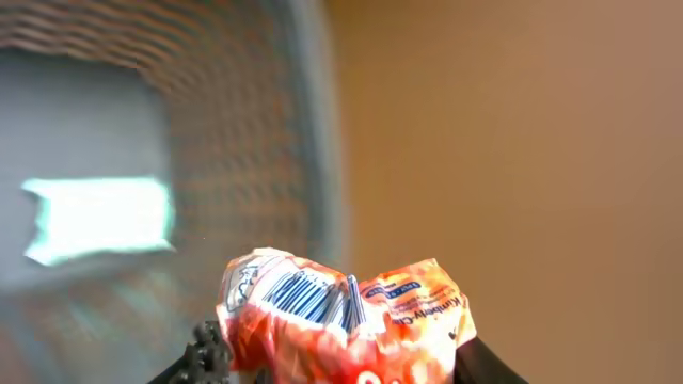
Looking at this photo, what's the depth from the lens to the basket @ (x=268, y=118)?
34.6cm from the camera.

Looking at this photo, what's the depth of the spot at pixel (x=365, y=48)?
52.4cm from the camera.

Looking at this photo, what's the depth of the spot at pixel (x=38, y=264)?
32.5cm from the camera.

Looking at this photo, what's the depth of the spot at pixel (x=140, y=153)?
39.7cm from the camera.

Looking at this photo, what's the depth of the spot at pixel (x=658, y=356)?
41.3cm from the camera.

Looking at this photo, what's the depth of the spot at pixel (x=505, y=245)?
46.8cm from the camera.

